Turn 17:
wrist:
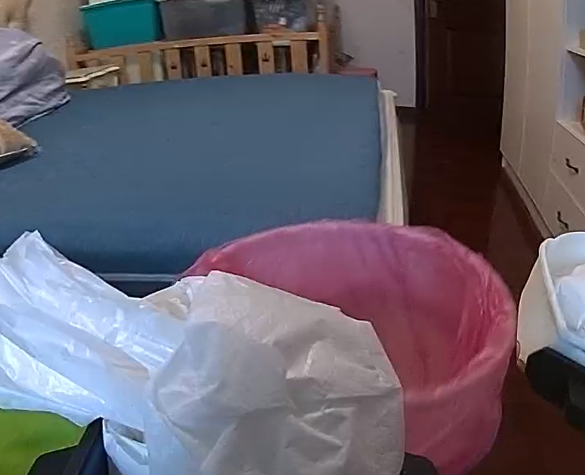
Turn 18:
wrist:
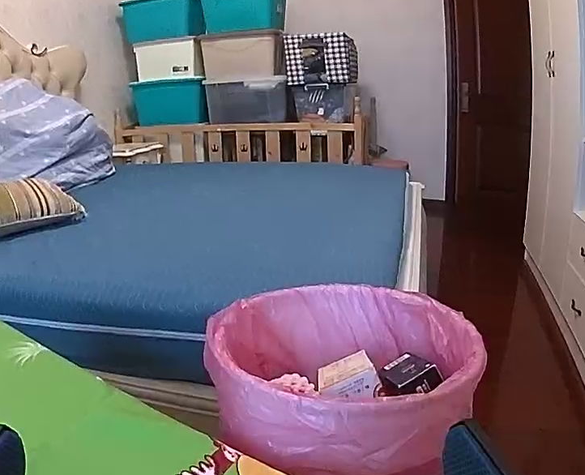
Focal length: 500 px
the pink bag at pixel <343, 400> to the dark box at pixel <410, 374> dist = 5.9 inches
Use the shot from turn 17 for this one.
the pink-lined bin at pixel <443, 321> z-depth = 15.5 inches
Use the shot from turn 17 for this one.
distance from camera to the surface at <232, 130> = 51.9 inches
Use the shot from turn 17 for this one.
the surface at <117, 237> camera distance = 31.2 inches
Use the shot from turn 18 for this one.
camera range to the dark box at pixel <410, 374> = 17.5 inches
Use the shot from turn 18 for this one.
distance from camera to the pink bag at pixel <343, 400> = 12.5 inches
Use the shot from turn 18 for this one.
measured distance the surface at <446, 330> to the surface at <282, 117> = 117.9 inches
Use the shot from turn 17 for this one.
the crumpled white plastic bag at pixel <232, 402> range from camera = 3.0 inches
